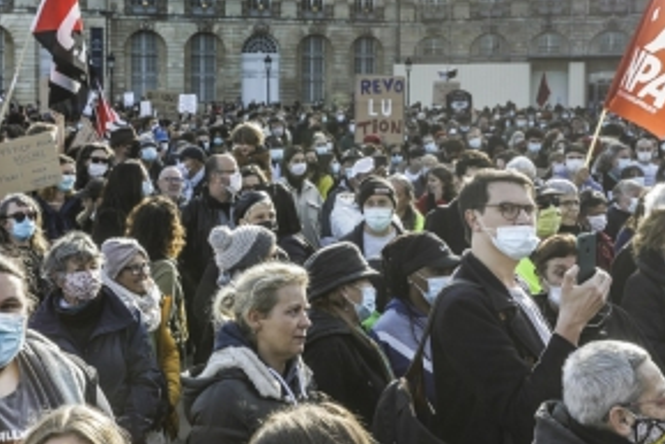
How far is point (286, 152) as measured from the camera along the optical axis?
13.1m

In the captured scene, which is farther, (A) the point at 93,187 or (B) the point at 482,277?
(A) the point at 93,187

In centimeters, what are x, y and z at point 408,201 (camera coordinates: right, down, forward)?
(58, -16, 878)

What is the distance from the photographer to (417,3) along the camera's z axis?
5372 centimetres

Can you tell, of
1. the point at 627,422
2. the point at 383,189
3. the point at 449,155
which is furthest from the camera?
the point at 449,155

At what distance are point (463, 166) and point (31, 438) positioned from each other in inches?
285

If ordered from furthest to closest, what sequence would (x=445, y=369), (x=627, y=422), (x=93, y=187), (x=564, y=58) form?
(x=564, y=58), (x=93, y=187), (x=445, y=369), (x=627, y=422)

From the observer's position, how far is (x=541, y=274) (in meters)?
5.84

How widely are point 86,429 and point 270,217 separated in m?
4.69

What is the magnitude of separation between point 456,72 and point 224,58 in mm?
14905

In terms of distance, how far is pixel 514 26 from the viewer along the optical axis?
50968 millimetres

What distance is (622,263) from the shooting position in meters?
6.75

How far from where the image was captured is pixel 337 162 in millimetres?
13724

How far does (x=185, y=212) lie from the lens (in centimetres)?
842

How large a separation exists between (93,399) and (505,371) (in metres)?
1.31

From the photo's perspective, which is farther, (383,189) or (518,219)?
(383,189)

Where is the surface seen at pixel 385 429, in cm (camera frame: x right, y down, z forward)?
(18, 72, 391)

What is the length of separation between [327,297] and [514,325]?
0.92m

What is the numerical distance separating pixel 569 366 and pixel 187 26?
48585 mm

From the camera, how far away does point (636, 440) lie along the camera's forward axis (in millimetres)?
3051

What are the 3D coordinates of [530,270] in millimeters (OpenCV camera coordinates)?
(1102, 270, 6379)

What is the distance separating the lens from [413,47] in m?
54.0

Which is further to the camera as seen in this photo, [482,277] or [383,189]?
[383,189]
